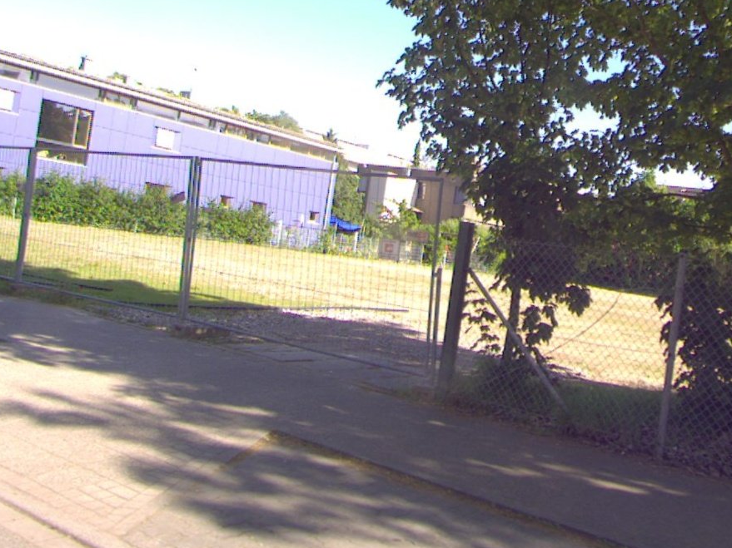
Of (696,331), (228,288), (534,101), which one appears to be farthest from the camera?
(228,288)

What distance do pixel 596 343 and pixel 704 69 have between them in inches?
415

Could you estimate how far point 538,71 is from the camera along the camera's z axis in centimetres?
880

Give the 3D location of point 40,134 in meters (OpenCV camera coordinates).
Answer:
(-17.44, -7.37, 47.80)

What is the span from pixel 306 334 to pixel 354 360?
198cm

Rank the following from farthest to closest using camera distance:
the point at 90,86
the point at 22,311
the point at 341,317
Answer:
1. the point at 90,86
2. the point at 341,317
3. the point at 22,311

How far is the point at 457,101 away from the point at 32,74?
3851 centimetres

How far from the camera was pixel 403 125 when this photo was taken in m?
8.30

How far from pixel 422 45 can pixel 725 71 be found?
3.54 meters

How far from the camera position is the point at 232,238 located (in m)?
39.9

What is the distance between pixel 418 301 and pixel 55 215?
19.1 meters

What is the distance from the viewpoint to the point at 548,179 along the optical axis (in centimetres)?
731

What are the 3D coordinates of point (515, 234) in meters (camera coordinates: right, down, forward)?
(1.41, -0.35, 7.54)

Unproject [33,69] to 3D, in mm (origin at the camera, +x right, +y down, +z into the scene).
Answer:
(-15370, -9345, 41269)

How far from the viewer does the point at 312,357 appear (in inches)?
380

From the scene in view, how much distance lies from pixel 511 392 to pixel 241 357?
10.2 ft

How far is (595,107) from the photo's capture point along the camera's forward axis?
892cm

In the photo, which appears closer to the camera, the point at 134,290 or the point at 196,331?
the point at 196,331

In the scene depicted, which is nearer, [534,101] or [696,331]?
[696,331]

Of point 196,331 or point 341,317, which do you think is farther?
point 341,317

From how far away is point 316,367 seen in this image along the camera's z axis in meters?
9.06

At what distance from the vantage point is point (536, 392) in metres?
7.52

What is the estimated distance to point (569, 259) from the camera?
7396 mm
